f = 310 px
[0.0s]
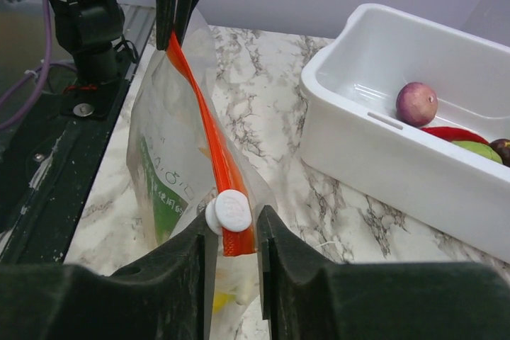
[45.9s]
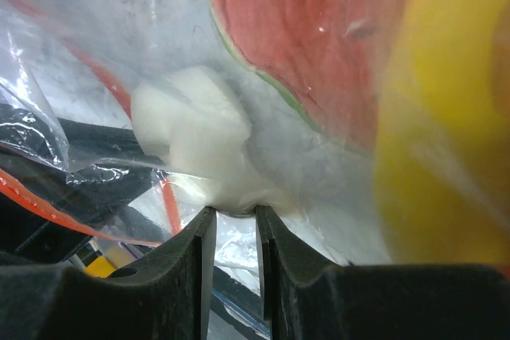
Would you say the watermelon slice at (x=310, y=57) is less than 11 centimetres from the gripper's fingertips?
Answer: yes
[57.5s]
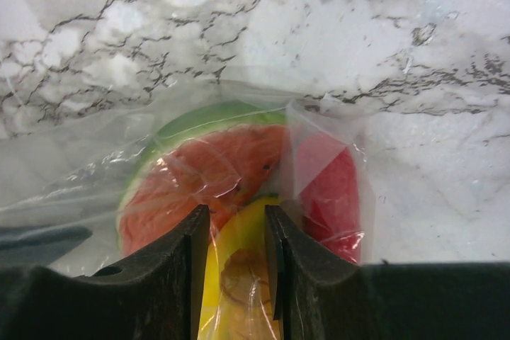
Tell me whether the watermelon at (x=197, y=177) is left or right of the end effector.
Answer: left
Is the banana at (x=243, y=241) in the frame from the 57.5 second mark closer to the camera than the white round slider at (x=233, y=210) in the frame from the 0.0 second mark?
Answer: no
